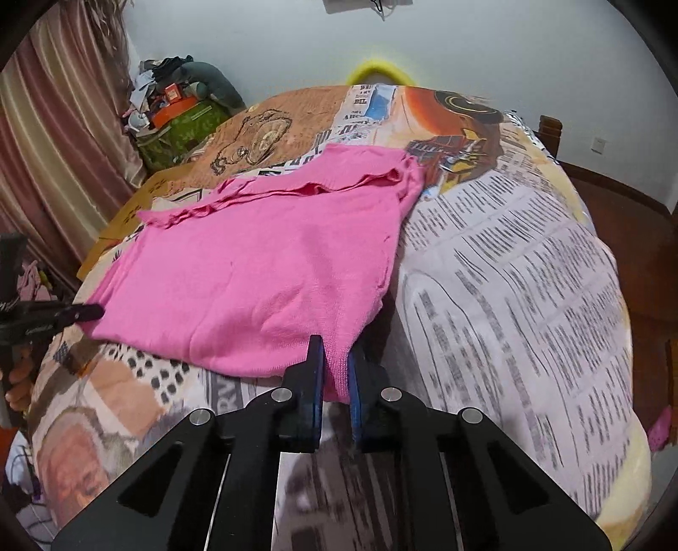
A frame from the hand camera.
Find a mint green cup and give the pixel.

I can't find the mint green cup in this picture.

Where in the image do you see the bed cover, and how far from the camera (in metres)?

(508, 275), 0.128 m

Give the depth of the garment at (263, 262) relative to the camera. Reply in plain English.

Roughly 0.197 m.

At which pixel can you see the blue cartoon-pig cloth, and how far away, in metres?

The camera can't see the blue cartoon-pig cloth from here.

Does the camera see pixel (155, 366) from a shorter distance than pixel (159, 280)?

yes

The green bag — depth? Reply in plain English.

1.092 m, roughly.

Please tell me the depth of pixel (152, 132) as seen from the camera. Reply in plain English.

Depth: 1.088 m.

